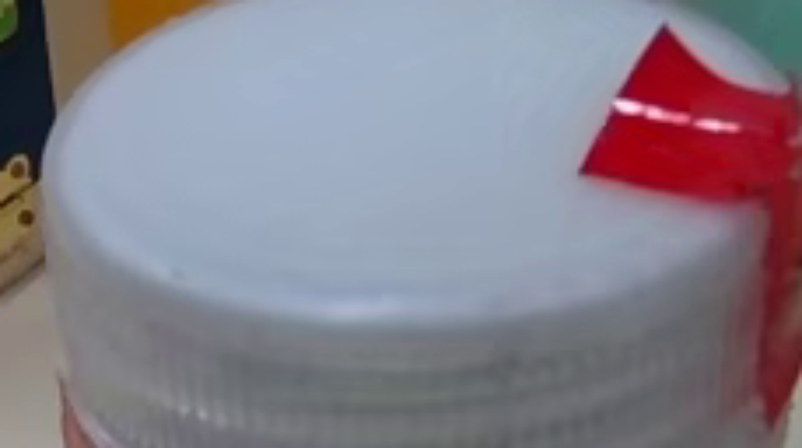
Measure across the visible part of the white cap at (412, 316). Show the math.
Actual size ≈ 3.2 cm
Endpoints: (61, 316), (758, 316)
Size in the image = 758 − 61 = 697 px
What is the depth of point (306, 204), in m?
0.063
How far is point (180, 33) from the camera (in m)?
0.080
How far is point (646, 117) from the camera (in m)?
0.064
